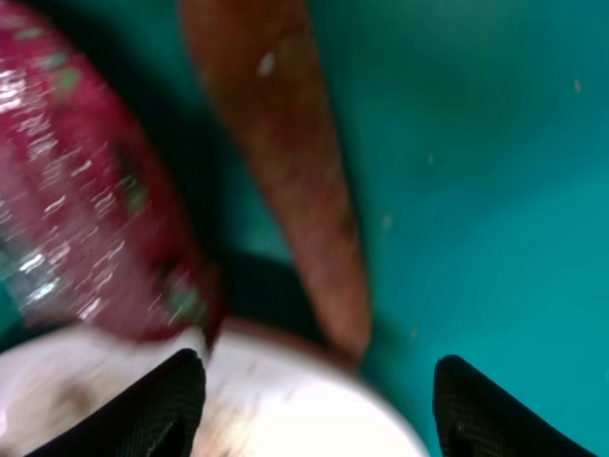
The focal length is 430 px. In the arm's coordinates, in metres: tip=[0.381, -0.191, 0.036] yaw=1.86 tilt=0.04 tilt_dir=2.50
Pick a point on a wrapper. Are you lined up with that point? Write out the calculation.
Wrapper: pixel (24, 143)
Where the gripper would land: (314, 299)
Error right in the image ≈ -0.061 m
Error up in the image ≈ 0.047 m
Image right, in the arm's axes = (cos(yaw), sin(yaw)) = (cos(1.86), sin(1.86)) = (-0.285, 0.958)
Image up, in the arm's axes = (-sin(yaw), cos(yaw)) = (-0.958, -0.285)
Move = error right × image right + error up × image up = -0.061 × (-0.285, 0.958) + 0.047 × (-0.958, -0.285) = (-0.028, -0.072) m
New position = tip + move = (0.381, -0.191) + (-0.028, -0.072) = (0.353, -0.263) m
Distance to move = √((-0.028)² + (-0.072)²) = 0.077 m
Lined up (within 0.02 m)? 0.077 ≥ 0.02, so no
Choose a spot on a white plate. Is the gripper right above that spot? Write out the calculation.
White plate: pixel (288, 406)
Where the gripper would land: (314, 299)
Error right in the image ≈ -0.009 m
Error up in the image ≈ -0.052 m
Image right, in the arm's axes = (cos(yaw), sin(yaw)) = (cos(1.86), sin(1.86)) = (-0.285, 0.958)
Image up, in the arm's axes = (-sin(yaw), cos(yaw)) = (-0.958, -0.285)
Move = error right × image right + error up × image up = -0.009 × (-0.285, 0.958) + (-0.052) × (-0.958, -0.285) = (0.052, 0.006) m
New position = tip + move = (0.381, -0.191) + (0.052, 0.006) = (0.433, -0.185) m
Distance to move = √(0.052² + 0.006²) = 0.052 m
Lined up (within 0.02 m)? 0.052 ≥ 0.02, so no
